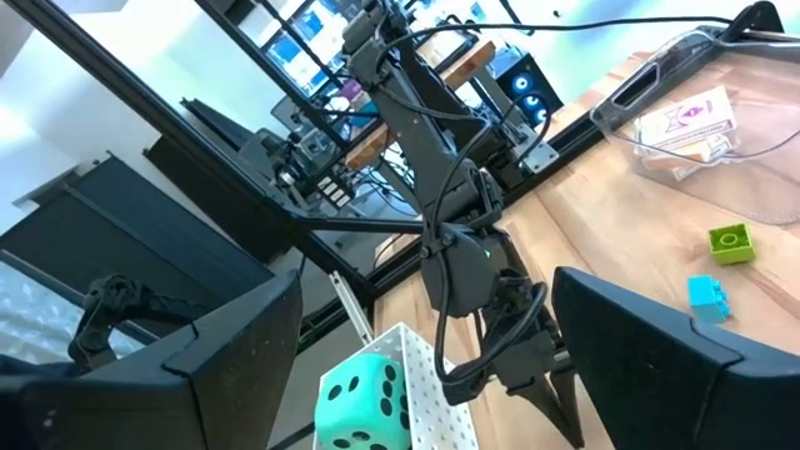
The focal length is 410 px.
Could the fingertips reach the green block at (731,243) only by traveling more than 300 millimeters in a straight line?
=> Yep.
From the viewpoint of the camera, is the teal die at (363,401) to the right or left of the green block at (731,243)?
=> Left.
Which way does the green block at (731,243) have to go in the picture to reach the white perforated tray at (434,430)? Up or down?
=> Down.
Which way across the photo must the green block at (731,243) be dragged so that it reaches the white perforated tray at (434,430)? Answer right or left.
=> Left.
